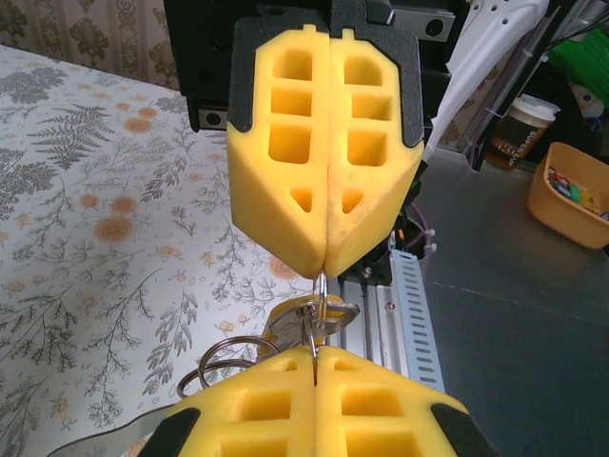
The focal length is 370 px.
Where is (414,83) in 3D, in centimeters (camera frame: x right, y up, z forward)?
(2.9, 4.0, 10.0)

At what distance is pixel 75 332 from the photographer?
0.335 metres

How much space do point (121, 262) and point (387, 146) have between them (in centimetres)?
38.0

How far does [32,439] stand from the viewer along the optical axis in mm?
275

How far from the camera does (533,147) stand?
80.7 centimetres

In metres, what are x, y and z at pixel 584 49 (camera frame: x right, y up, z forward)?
(0.857, 0.557, 1.136)

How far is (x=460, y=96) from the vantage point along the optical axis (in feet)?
1.294

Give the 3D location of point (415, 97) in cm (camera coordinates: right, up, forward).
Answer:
(2.9, 3.5, 9.9)

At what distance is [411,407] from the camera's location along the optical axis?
63 millimetres

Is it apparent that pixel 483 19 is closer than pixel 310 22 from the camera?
No

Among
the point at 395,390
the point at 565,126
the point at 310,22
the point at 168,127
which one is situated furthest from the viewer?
the point at 565,126

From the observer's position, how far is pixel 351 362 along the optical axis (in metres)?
0.081

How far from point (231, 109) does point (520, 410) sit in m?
0.453

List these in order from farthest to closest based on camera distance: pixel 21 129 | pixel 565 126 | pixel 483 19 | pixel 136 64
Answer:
pixel 565 126 > pixel 136 64 > pixel 21 129 > pixel 483 19

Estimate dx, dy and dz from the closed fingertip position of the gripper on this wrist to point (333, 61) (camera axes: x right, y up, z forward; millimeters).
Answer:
(5, 80, 7)

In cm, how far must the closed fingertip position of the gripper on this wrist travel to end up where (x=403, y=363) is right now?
34.1

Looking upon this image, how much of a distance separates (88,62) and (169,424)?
32.95 inches

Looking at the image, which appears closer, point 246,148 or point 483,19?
point 246,148

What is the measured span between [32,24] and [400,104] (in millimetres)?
839

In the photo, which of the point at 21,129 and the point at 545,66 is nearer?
the point at 21,129

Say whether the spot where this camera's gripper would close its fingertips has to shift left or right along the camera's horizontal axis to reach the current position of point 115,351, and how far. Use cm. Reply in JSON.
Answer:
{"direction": "left", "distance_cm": 17.6}

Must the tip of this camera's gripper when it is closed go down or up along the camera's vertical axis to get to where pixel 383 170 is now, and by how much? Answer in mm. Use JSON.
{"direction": "up", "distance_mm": 48}

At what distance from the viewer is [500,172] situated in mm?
763

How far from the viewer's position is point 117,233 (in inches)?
16.57

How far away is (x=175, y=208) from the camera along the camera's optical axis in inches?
18.56

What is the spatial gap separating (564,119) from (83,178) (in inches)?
45.22

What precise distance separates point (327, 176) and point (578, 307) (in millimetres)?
608
